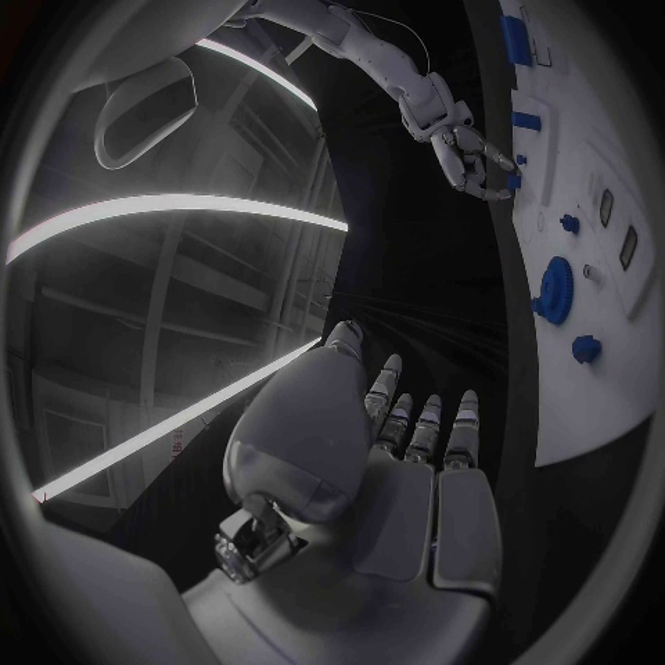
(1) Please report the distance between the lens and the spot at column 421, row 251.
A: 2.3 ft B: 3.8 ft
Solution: B: 3.8 ft
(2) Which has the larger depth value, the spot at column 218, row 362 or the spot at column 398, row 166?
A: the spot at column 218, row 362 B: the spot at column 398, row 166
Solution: A: the spot at column 218, row 362
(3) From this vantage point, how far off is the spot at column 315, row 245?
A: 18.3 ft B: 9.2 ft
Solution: B: 9.2 ft
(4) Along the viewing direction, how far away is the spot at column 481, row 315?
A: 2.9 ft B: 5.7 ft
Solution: A: 2.9 ft
